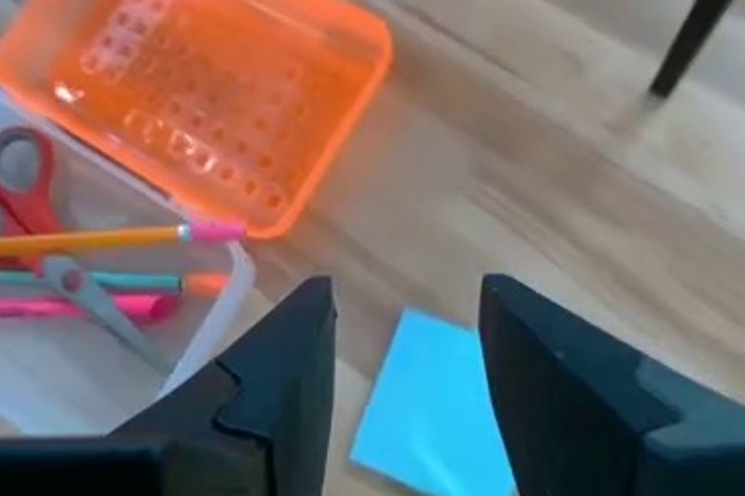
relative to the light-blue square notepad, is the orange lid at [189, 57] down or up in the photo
Up.

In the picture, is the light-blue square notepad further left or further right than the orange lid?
Right.

